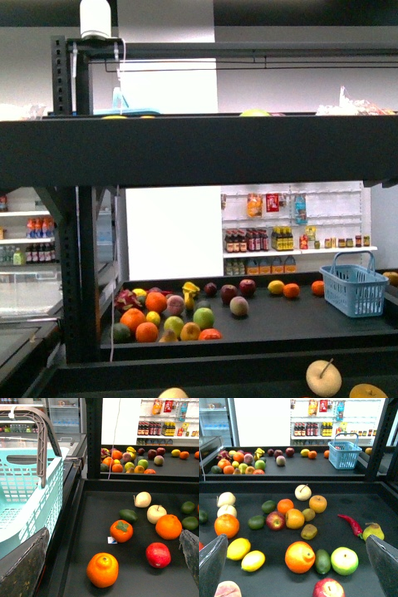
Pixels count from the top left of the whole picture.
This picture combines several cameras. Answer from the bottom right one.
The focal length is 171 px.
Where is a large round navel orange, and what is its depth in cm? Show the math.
Position in the image: (299, 557)
Opposite edges: (288, 546), (310, 568)
Span in pixels = sqrt((310 - 288)^2 + (568 - 546)^2) = 31 px
True span: about 9.2 cm
Distance from the camera = focal length * true span / span in pixels = 171 * 9.2 / 31 = 50.7 cm
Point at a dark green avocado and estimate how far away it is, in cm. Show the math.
Position in the image: (322, 561)
Opposite edges: (322, 549), (322, 574)
Span in pixels = 574 - 549 = 25 px
True span: about 7.9 cm
Distance from the camera = focal length * true span / span in pixels = 171 * 7.9 / 25 = 54.0 cm
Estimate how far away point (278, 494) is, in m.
0.988
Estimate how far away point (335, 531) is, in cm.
71.1
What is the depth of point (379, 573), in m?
0.090
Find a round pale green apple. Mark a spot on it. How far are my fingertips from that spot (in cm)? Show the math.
Where the fingertips would meet: at (295, 541), depth: about 10.0 cm
Round pale green apple: at (343, 560), depth: about 51.4 cm
Ahead = object depth - fingertip depth = 51.4 - 10.0 = 41.4 cm
Right of the fingertips: about 18.1 cm
Down from the fingertips: about 15.2 cm
Straight-line distance = sqrt(ahead^2 + right^2 + down^2) = sqrt(41.4^2 + 18.1^2 + 15.2^2) = 47.7 cm
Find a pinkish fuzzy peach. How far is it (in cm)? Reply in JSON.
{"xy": [227, 593], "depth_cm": 42.8}
